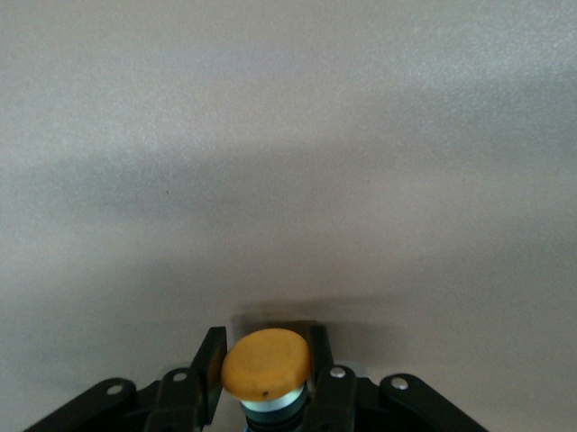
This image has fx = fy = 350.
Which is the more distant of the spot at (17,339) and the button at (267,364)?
The spot at (17,339)
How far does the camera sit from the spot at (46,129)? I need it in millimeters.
147 mm
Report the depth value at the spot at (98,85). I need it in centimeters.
13.9 cm
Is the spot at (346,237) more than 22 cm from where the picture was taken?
No
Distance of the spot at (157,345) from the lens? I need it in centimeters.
17.3 cm
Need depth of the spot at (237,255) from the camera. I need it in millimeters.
157 mm
